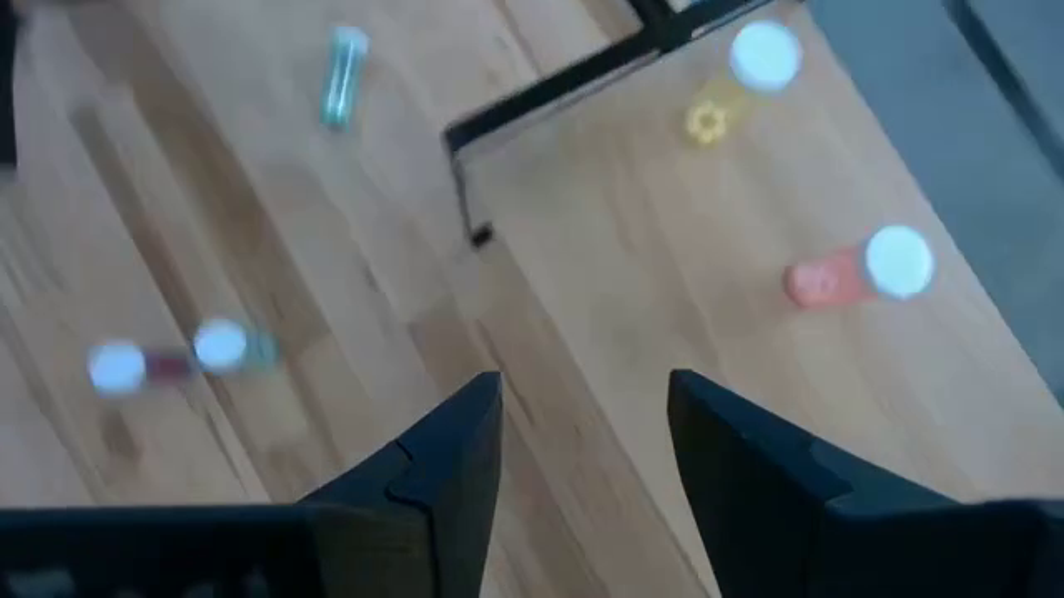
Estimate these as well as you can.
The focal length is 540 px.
### Before I pick it up, is the cap located at (117, 357) wider than 56 millimetres?
Nope

### I want to know how far the cap located at (117, 357) is from the camera. Answer in a sentence.
Seen from the camera, the cap located at (117, 357) lies at a depth of 302 millimetres.

### How far is the yellow bottle from where the picture was taken? Answer in a sentence.
The z-distance from the camera to the yellow bottle is 201 millimetres.

### What's the as-the-crow-flies distance from the cap located at (117, 357) to the yellow bottle located at (767, 49)? Answer in a sentence.
The vector from the cap located at (117, 357) to the yellow bottle located at (767, 49) has a length of 364 millimetres.

